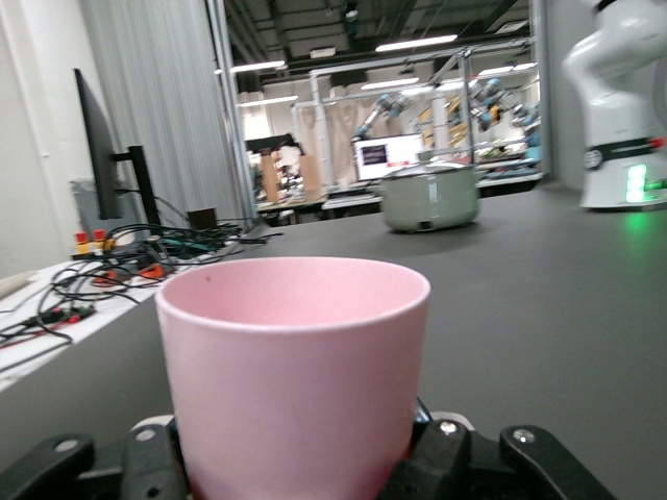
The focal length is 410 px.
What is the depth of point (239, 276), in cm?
13.5
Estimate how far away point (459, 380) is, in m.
0.299
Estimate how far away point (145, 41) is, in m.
2.545
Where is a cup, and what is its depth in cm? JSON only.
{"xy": [297, 375], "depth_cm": 7.7}
